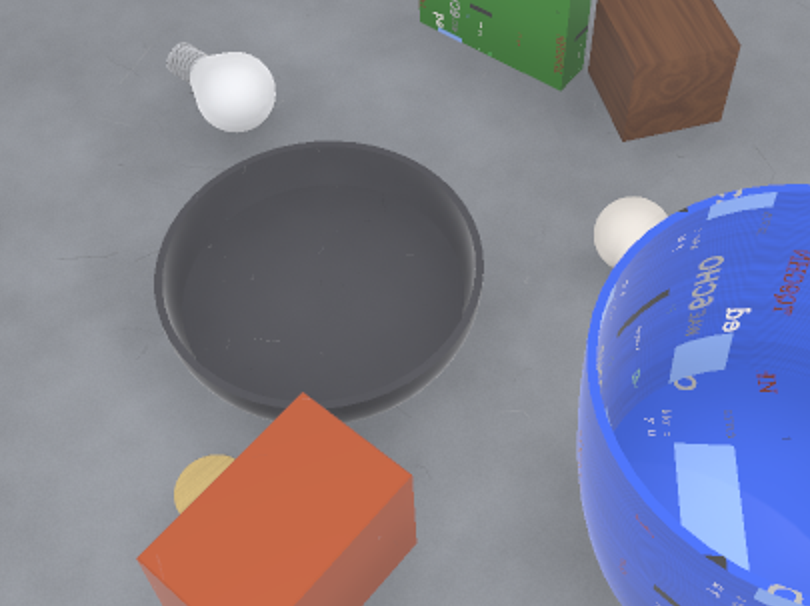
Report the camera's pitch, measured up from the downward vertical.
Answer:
roughly 34°
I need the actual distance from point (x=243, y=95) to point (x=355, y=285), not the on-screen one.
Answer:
roughly 0.088m
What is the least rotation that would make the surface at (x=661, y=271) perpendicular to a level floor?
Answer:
roughly 1°
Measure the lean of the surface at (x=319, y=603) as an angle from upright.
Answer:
roughly 0°
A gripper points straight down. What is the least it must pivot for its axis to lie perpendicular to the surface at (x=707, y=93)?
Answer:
roughly 90°
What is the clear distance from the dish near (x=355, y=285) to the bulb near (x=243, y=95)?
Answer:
roughly 0.026m
